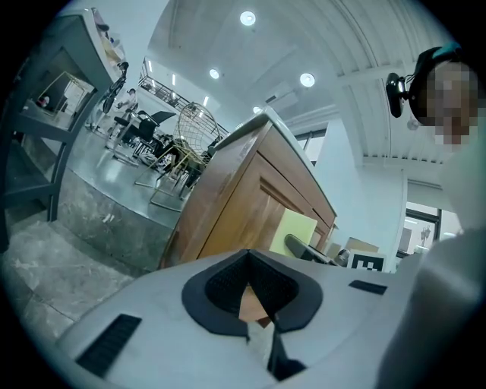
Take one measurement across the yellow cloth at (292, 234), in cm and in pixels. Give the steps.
Physical span ≈ 7.5 cm
Opposite edges: (276, 228), (309, 242)
Apparent span = sqrt((309 - 276)^2 + (242 - 228)^2) = 36 px
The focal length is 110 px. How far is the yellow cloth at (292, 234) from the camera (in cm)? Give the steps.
Depth = focal length * physical span / apparent span = 110 * 7.5 / 36 = 22.9 cm
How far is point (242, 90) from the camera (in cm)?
412.2
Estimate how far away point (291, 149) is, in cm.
24.9
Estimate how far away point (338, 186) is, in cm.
229.1
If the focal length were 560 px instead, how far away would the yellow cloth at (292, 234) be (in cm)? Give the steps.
Depth = focal length * physical span / apparent span = 560 * 7.5 / 36 = 116.7 cm
